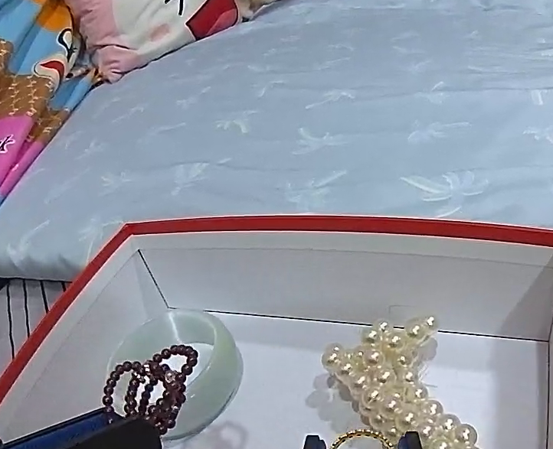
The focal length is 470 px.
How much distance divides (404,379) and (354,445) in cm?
3.6

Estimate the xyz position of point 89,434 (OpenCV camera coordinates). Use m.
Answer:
(-0.055, 0.055, 0.117)

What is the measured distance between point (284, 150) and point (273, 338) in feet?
0.518

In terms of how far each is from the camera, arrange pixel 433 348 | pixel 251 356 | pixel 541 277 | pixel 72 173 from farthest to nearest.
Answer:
pixel 72 173
pixel 251 356
pixel 433 348
pixel 541 277

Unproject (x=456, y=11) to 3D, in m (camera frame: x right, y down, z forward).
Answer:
(0.267, -0.360, 0.679)

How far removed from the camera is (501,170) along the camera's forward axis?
265mm

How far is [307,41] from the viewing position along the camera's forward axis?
2.135 ft

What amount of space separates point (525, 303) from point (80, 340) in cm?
21.8

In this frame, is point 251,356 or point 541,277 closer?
point 541,277

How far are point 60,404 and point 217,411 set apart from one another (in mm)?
84

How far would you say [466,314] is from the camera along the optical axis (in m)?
0.205

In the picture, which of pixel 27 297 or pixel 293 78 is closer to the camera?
pixel 27 297

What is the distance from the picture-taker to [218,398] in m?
0.211

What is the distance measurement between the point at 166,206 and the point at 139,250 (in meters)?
0.062

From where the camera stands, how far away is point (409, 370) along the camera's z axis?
7.25 inches

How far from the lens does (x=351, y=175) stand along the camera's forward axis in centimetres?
30.0

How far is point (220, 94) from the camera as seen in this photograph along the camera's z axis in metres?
0.510

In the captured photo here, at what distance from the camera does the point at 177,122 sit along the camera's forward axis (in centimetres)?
47.0

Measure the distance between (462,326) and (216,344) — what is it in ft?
0.389

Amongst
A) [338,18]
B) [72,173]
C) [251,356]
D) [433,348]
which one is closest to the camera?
[433,348]

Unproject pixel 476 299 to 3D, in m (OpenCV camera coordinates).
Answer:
(0.089, 0.032, 0.199)

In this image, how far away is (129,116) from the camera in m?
0.547

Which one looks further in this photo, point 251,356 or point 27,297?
point 27,297
